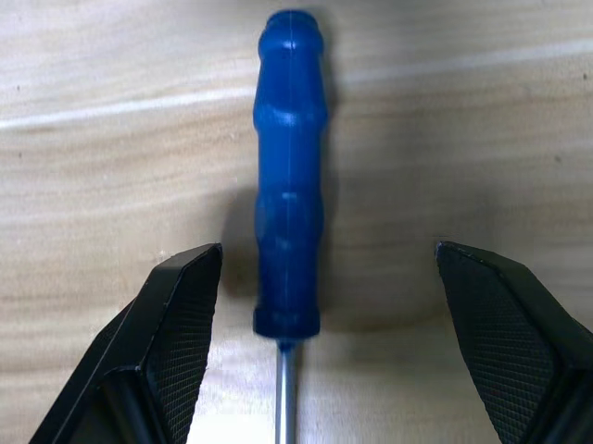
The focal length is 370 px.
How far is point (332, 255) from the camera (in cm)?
10.8
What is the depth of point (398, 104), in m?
0.111
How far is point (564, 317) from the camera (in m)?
0.064
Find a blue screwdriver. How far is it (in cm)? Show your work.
Location: (289, 177)
Edge pixels: (255, 226), (321, 226)
Apparent span = 321 - 255 = 66 px
Physical span: about 1.8 cm
Distance = focal length * physical span / apparent span = 370 * 1.8 / 66 = 10.1 cm
